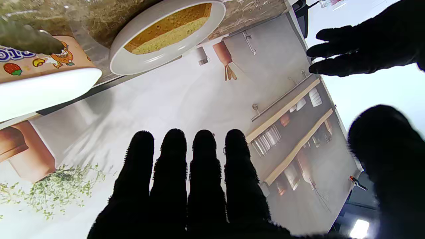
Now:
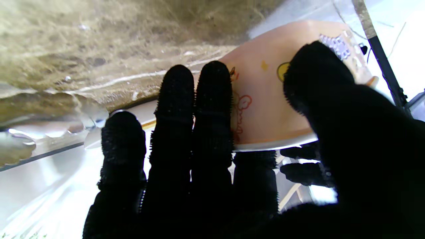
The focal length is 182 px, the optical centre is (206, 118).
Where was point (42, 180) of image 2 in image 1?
[82, 120]
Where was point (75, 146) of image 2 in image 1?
[103, 89]
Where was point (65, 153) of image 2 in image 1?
[96, 96]
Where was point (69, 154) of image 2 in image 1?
[101, 97]
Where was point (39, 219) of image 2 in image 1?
[89, 152]
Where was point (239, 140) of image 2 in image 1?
moved
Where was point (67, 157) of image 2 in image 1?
[98, 99]
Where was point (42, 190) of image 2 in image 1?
[85, 129]
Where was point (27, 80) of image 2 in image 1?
out of view
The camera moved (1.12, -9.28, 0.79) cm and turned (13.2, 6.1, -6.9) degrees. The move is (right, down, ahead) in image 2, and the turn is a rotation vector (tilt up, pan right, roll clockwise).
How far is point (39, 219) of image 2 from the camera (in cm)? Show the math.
Match in image 1: (89, 152)
Lens distortion: too large to triangulate
Depth ≈ 47.1 cm
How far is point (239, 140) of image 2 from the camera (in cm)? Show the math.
Match in image 1: it moved, so can't triangulate
Depth ≈ 10.5 cm
